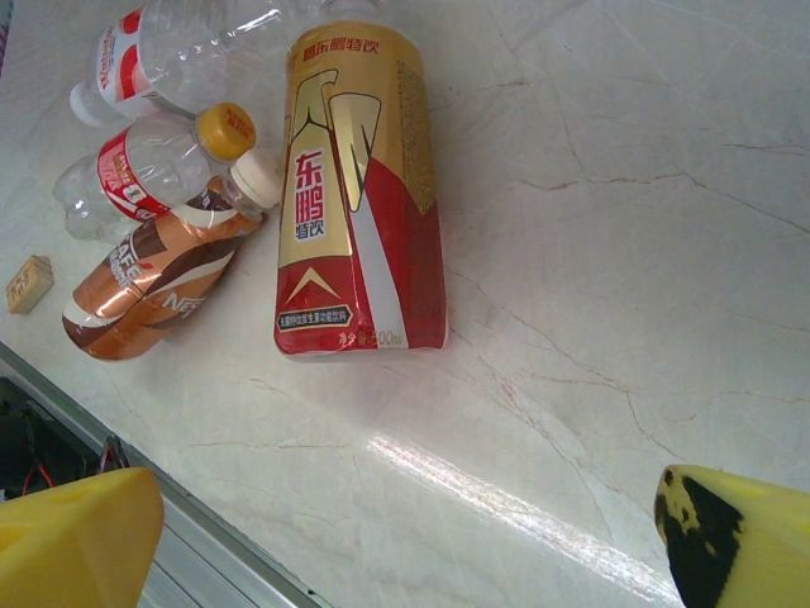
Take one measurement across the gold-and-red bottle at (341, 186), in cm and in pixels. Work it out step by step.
Real size ≈ 6.7 cm
Endpoints: (281, 190), (435, 182)
Size in pixels = sqrt((435 - 281)^2 + (190 - 182)^2) = 154 px
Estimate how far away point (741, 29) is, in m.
0.182
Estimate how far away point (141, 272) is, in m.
0.285
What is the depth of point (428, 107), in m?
0.231
